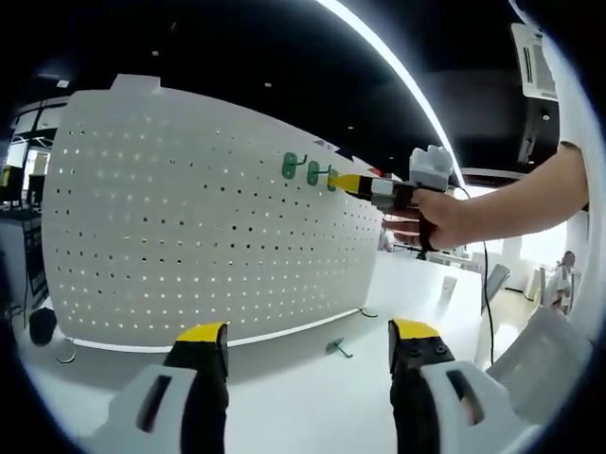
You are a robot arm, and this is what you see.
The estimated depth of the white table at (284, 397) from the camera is 19.6 cm.
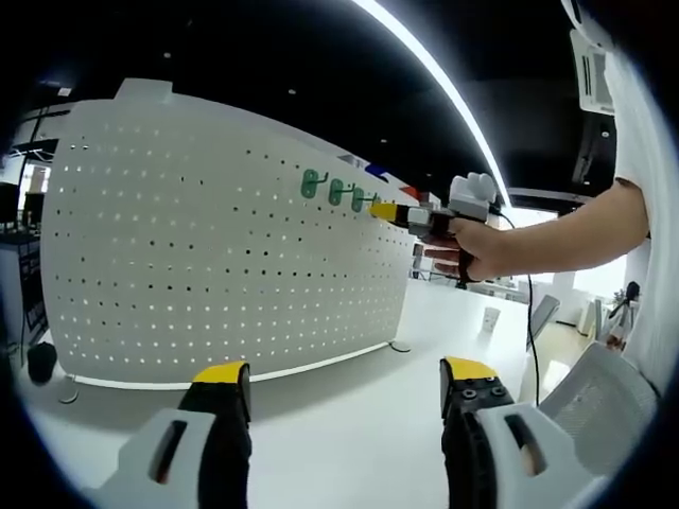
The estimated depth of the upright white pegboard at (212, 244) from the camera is 24.2 cm.
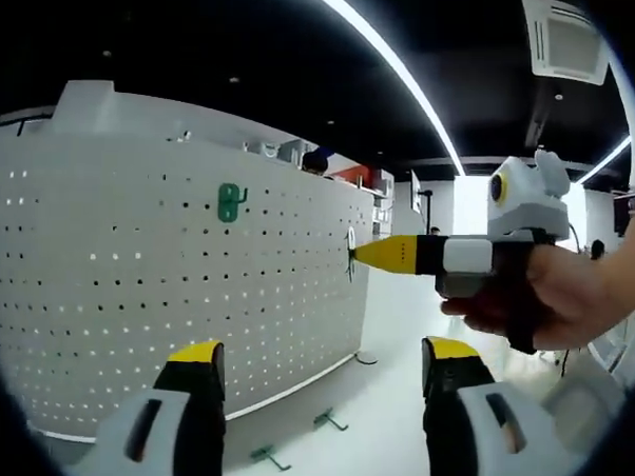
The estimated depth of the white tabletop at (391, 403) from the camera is 29.1 cm.
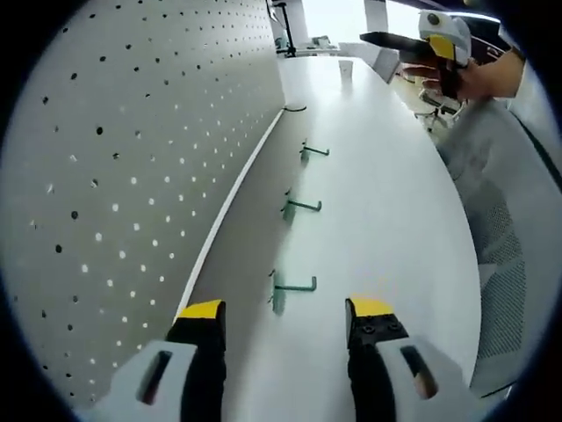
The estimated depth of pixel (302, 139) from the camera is 32.3 cm.
